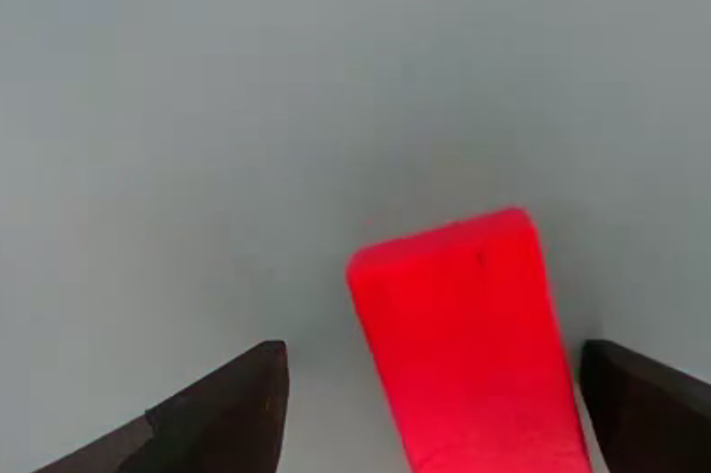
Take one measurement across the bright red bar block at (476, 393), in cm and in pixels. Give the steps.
True size: about 3.0 cm
Endpoints: (394, 414), (567, 371)
Size in pixels = sqrt((567 - 394)^2 + (414 - 371)^2) = 178 px
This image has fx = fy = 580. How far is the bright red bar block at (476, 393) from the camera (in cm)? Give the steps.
Depth = focal length * true size / size in pixels = 580 * 3.0 / 178 = 9.8 cm
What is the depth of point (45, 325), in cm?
11.7
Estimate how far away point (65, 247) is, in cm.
11.1
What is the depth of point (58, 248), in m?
0.111
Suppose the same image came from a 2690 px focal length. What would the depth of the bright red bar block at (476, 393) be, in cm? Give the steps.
Depth = focal length * true size / size in pixels = 2690 * 3.0 / 178 = 45.3 cm
